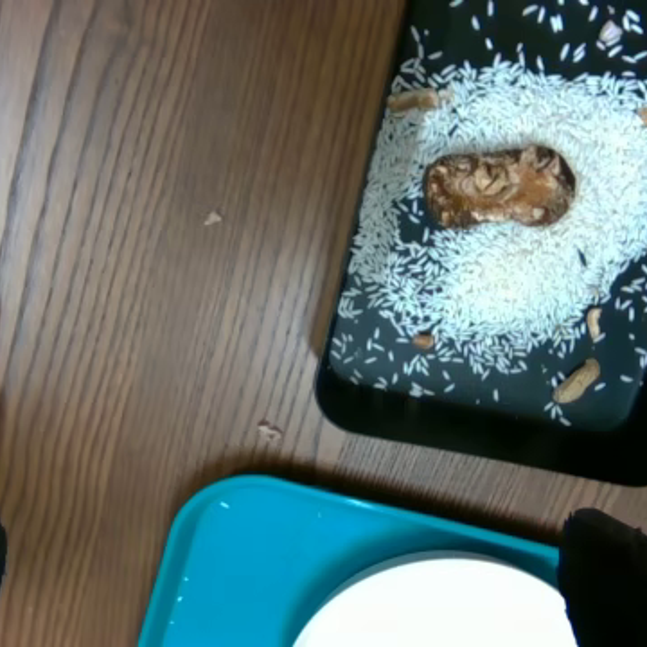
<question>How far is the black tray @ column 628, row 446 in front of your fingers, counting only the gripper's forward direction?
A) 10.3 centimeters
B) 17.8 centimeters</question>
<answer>B</answer>
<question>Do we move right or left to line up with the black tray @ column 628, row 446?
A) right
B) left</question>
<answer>A</answer>
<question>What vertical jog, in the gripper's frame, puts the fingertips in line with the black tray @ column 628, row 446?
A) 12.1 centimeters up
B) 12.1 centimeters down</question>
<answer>B</answer>
